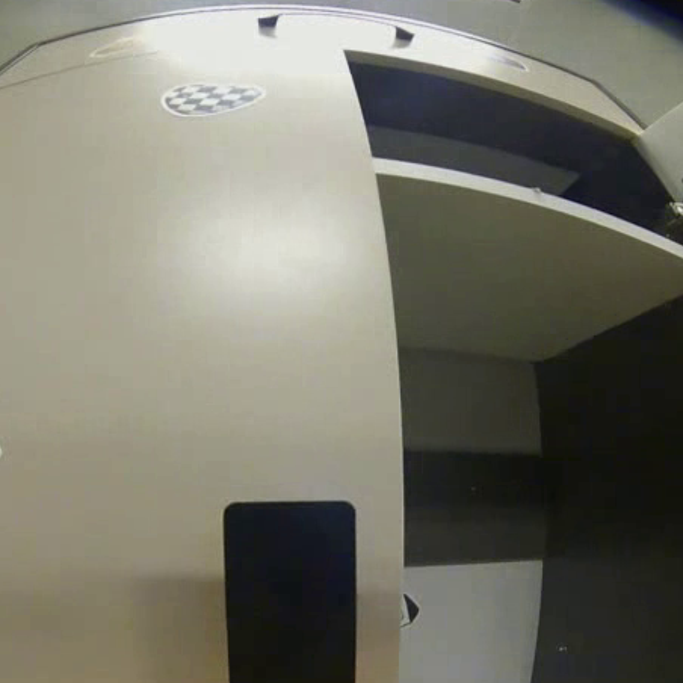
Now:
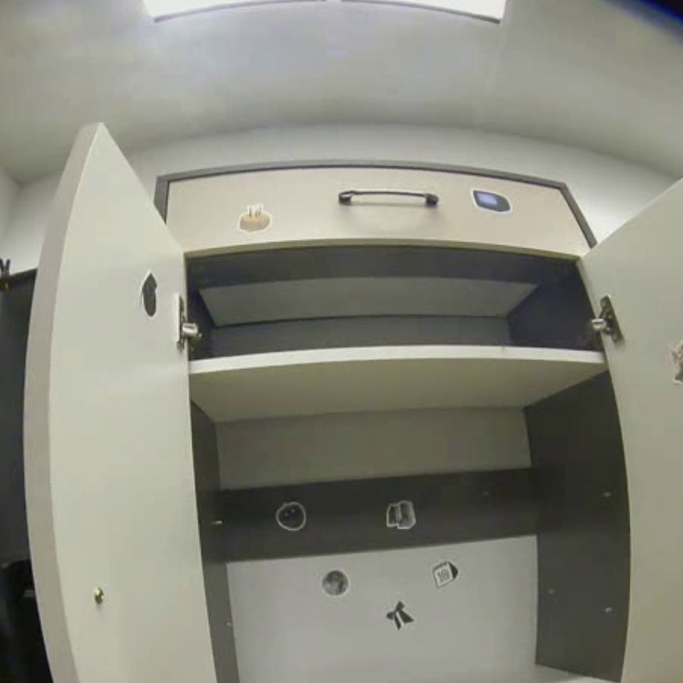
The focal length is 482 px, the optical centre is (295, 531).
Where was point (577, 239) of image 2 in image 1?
[626, 120]
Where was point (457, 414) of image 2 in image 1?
[434, 360]
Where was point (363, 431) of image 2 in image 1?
hidden
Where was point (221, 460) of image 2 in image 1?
hidden
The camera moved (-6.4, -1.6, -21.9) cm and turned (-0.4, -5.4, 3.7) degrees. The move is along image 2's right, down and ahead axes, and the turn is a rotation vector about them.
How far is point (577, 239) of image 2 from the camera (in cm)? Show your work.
In image 1: (626, 120)
Lens distortion: too large to triangulate
Depth by eye ≈ 34.5 cm
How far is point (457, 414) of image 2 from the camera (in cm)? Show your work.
In image 1: (434, 360)
Lens distortion: too large to triangulate
Depth by eye ≈ 63.8 cm
